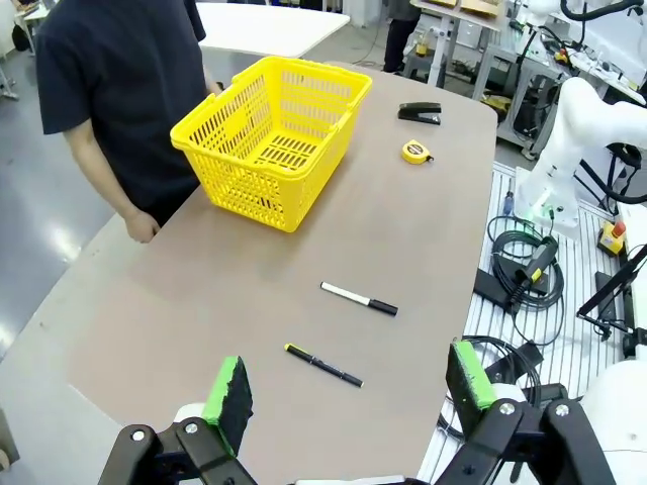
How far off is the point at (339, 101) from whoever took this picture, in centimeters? Around 75.4cm
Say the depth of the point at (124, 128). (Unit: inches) Around 27.9in
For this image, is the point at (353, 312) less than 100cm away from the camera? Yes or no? Yes
